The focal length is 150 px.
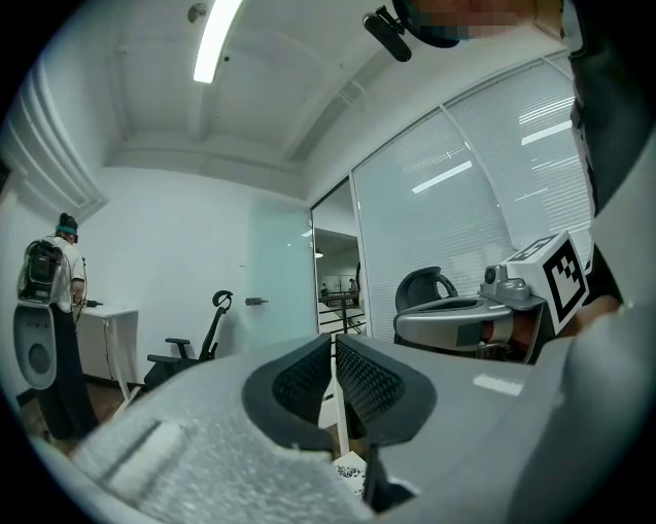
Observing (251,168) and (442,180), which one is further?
(251,168)

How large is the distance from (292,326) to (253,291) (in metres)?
0.649

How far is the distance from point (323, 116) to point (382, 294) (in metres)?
2.755

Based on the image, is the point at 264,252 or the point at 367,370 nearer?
the point at 367,370

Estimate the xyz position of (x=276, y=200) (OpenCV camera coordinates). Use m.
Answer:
(-0.741, -0.888, 2.075)

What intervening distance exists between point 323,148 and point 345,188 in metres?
0.951

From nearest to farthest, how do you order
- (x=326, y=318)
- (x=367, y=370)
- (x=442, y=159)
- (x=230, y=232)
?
(x=367, y=370) → (x=442, y=159) → (x=230, y=232) → (x=326, y=318)

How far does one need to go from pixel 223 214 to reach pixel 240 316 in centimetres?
121.3

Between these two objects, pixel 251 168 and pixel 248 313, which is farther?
pixel 251 168

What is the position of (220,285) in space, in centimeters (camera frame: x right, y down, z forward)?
(-116.3, 26.0, 148.4)

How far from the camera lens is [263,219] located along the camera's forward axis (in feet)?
6.247

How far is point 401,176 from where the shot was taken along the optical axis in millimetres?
1129

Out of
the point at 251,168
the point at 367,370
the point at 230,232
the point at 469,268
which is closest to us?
the point at 367,370

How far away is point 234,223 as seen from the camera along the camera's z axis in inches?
66.17

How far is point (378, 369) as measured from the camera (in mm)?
67

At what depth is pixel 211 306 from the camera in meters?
1.388

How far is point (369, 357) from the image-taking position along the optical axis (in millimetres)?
75

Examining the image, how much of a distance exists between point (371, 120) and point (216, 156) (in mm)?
2117

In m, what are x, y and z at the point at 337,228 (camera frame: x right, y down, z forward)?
(0.156, -0.576, 2.571)

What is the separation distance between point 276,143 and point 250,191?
1.225 metres

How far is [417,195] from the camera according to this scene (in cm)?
101.4

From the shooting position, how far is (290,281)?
6.412ft

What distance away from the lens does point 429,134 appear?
2.925ft
